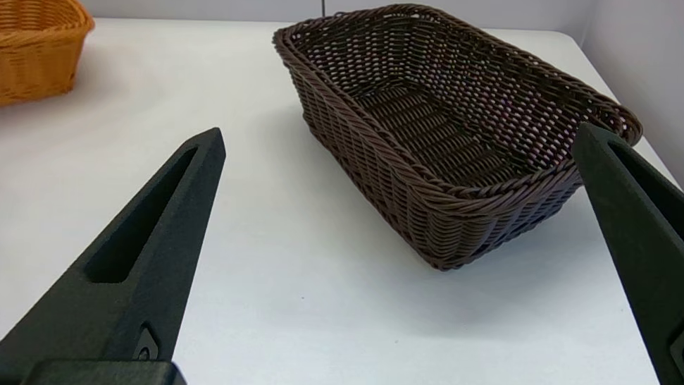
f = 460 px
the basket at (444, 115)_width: 7.5 inches
